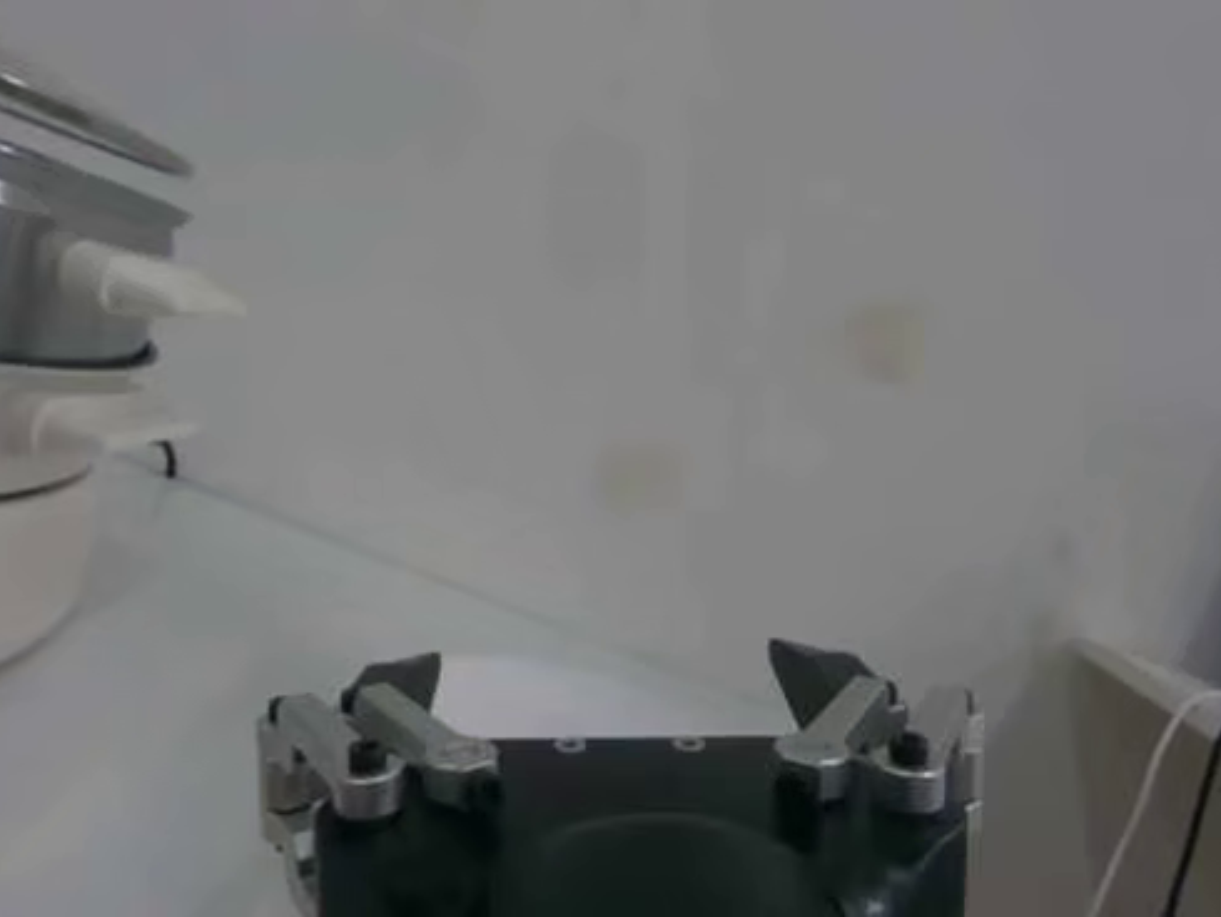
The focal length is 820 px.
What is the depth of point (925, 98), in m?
0.621
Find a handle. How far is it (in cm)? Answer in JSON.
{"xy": [135, 285], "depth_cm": 30.8}
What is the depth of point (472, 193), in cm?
65.4
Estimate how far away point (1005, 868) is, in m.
0.719
